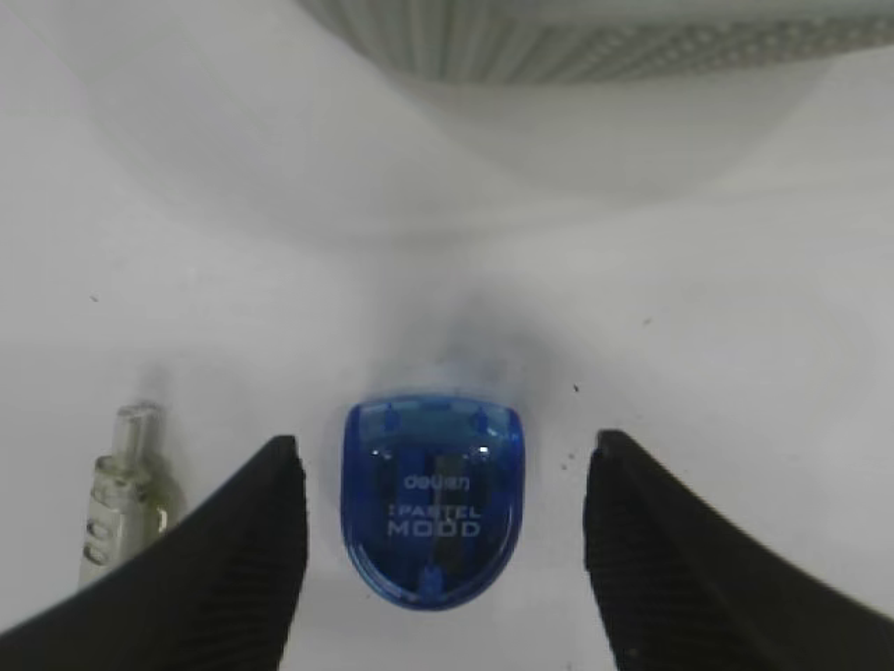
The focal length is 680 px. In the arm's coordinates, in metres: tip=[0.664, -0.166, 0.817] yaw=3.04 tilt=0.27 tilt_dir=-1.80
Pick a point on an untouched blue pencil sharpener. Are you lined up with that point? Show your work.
Untouched blue pencil sharpener: pixel (432, 501)
Spot straight below the gripper: (438, 424)
Offset right in the picture: about -0.002 m
Offset up in the picture: about -0.014 m
Picture right, in the arm's axes = (cos(yaw), sin(yaw)) = (cos(3.04), sin(3.04)) = (-0.995, 0.101)
Picture up, in the arm's axes = (-sin(yaw), cos(yaw)) = (-0.101, -0.995)
Move = offset right * picture right + offset up * picture up = -0.002 * (-0.995, 0.101) + (-0.014) * (-0.101, -0.995) = (0.003, 0.014) m
New position = tip + move = (0.664, -0.166) + (0.003, 0.014) = (0.667, -0.152) m
Length of the move = sqrt(0.003^2 + 0.014^2) = 0.014 m
Lined up (within 0.02 m)? 0.014 < 0.02, so yes
